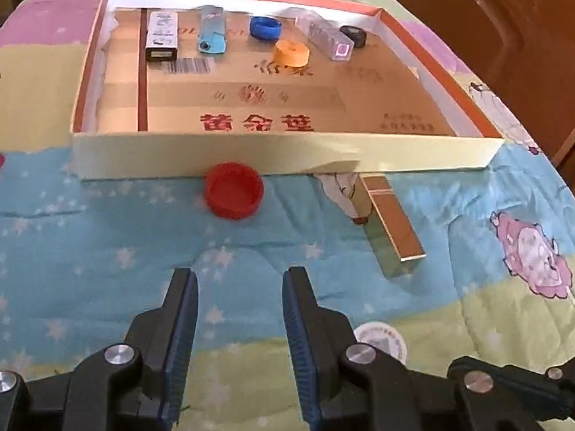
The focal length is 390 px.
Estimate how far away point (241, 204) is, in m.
0.205
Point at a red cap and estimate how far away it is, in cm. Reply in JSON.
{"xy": [234, 190], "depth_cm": 20.8}
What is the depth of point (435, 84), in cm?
32.7
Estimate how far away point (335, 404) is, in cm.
6.9
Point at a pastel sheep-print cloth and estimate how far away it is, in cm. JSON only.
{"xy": [14, 263], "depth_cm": 15.8}
